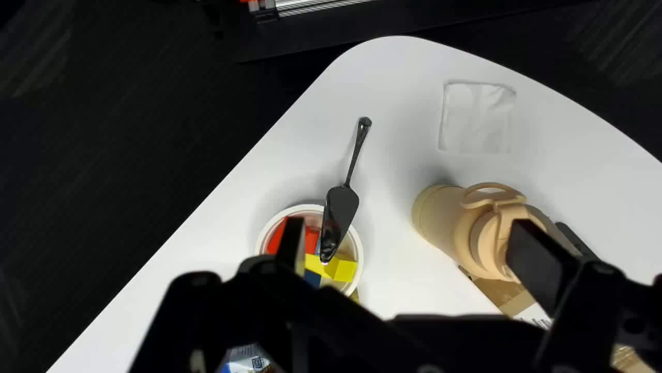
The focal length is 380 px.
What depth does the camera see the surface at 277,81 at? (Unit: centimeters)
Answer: 134 cm
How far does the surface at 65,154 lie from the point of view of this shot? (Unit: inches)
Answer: 53 in
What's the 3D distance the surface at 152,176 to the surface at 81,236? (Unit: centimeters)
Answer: 34 cm
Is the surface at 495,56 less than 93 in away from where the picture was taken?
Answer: yes
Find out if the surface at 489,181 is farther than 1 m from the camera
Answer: no
